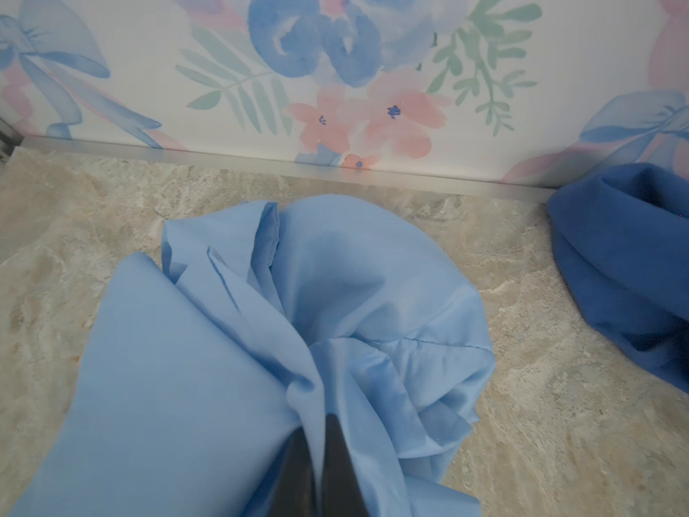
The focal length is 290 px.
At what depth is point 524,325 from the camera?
276mm

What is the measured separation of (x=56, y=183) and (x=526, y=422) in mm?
500

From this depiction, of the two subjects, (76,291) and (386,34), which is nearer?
(386,34)

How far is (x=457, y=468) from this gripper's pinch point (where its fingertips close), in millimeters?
197

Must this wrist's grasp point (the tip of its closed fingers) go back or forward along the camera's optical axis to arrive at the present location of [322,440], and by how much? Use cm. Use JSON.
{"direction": "back", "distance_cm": 2.0}

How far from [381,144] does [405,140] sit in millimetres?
24

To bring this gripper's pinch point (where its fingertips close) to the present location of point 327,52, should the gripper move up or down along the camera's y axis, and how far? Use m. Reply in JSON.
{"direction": "up", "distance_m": 0.203}

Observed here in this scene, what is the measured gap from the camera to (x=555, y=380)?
0.26 m

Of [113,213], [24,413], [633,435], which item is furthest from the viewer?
[113,213]

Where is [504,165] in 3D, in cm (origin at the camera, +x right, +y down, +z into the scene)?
(16.7, -9.2, 32.5)

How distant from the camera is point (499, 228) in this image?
12.09 inches

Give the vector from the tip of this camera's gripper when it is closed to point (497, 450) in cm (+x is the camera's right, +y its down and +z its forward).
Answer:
(12.9, 9.0, 14.6)

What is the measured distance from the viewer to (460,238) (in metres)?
0.30

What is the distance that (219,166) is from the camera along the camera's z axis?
0.31 metres

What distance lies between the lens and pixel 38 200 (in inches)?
10.81

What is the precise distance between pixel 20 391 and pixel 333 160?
13.87 inches

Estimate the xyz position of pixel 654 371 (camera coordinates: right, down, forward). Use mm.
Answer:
(259, 89, 269)

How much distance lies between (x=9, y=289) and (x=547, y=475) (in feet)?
1.61

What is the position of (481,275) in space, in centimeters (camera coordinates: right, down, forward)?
(12.8, 1.5, 28.8)

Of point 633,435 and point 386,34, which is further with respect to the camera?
point 633,435

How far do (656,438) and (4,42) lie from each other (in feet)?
2.04

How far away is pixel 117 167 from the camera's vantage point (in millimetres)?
295

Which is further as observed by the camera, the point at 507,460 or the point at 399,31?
the point at 507,460

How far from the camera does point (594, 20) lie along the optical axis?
8.11 inches

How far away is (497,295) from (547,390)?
80mm

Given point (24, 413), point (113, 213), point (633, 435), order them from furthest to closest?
point (113, 213)
point (633, 435)
point (24, 413)

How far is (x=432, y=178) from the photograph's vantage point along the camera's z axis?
1.056 ft
